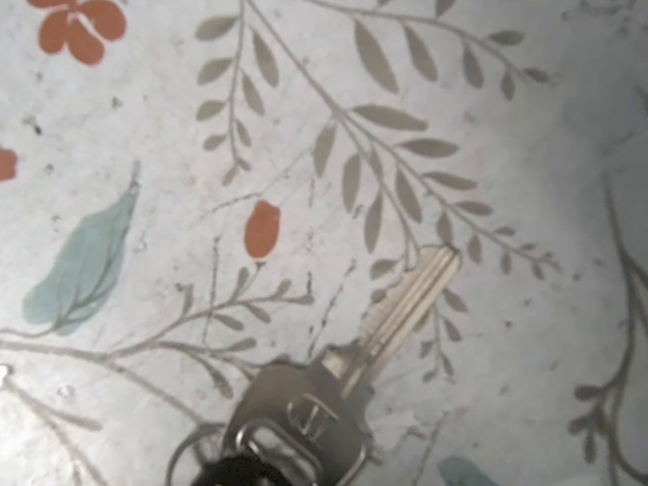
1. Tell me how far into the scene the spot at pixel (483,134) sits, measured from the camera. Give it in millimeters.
102 millimeters
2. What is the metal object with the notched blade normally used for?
It is normally used for opening and closing a lock.
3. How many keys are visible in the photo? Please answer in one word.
One
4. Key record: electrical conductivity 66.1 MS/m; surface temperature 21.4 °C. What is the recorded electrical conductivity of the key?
The recorded electrical conductivity of the key is 66.1 MS/m.
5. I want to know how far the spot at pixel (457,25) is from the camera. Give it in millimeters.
102 millimeters
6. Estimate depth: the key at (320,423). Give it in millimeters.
99 millimeters
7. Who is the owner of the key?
The photo cannot tell.
